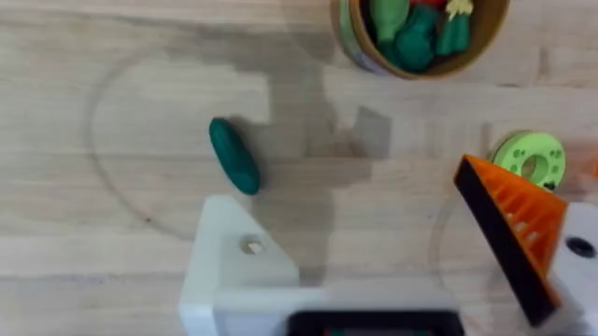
(1) Give the depth of the dark green vegetable @ (x=234, y=155) relative to the camera. (in millimeters) Leave out the unit.
Solution: 359
(2) Depth of the orange-brown bucket @ (x=363, y=51) from the viewer? (in millimeters) Leave out the unit.
Solution: 326
(3) The point at (x=211, y=119) is how far from the camera? (in millimeters) Leave out the unit.
Solution: 377
(4) How much distance separates the camera from the point at (x=89, y=195)? (in millimeters) Leave out the unit.
Solution: 370
(5) Estimate how far from the lens the point at (x=105, y=89) is. (in millimeters) Leave out the unit.
Solution: 359
(6) From the camera, how far is the point at (x=206, y=159)? (in millimeters) Leave out the unit.
Solution: 382
(7) Distance of the point at (x=46, y=202) from the lens? (in millimeters) Leave out the unit.
Solution: 364
(8) What's the distance to the point at (x=193, y=97) from the camera position? (in millimeters) Leave out the unit.
Solution: 372
